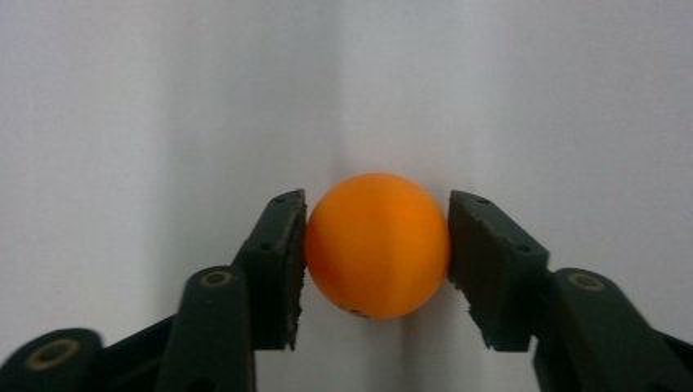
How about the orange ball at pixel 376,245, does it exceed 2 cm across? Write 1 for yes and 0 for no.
1
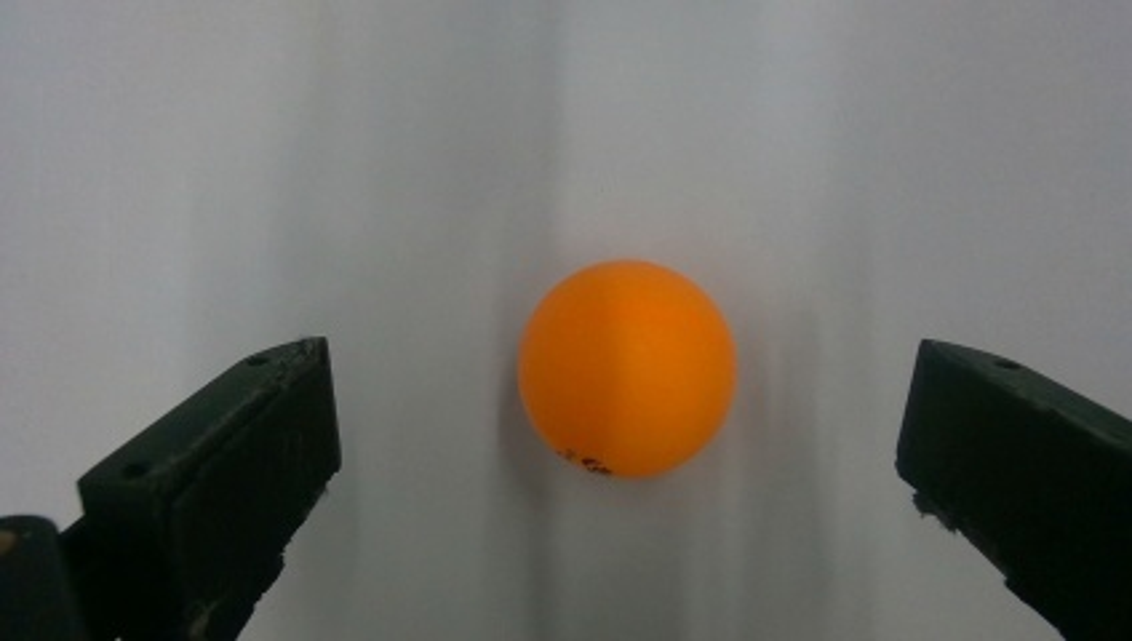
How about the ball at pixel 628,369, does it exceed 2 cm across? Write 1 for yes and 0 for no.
1
